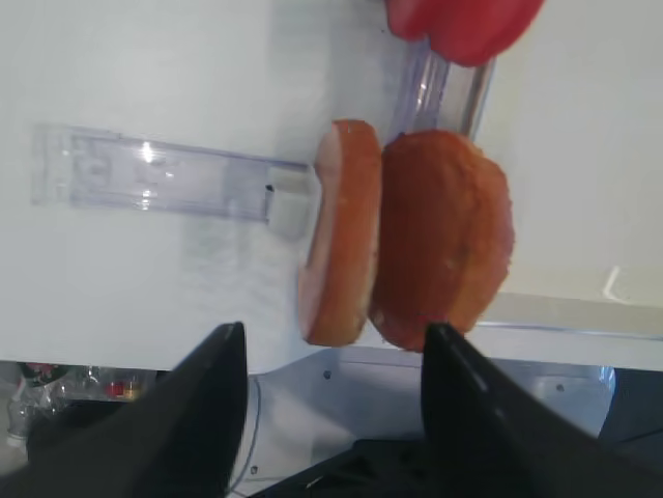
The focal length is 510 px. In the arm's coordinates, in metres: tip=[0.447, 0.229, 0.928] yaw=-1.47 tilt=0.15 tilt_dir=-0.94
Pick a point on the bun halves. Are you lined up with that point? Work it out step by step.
Bun halves: pixel (404, 244)
Going straight down, the gripper lands at: (303, 226)
Error right in the picture ~ 0.042 m
Error up in the picture ~ -0.008 m
Picture right, in the arm's axes = (cos(yaw), sin(yaw)) = (cos(-1.47), sin(-1.47)) = (0.101, -0.995)
Picture up, in the arm's axes = (-sin(yaw), cos(yaw)) = (0.995, 0.101)
Move = error right * picture right + error up * picture up = 0.042 * (0.101, -0.995) + (-0.008) * (0.995, 0.101) = (-0.004, -0.043) m
Goal = tip + move = (0.447, 0.229) + (-0.004, -0.043) = (0.443, 0.186) m
Distance to move = sqrt((-0.004)**2 + (-0.043)**2) = 0.043 m
Lined up (within 0.02 m)? 0.043 >= 0.02, so no
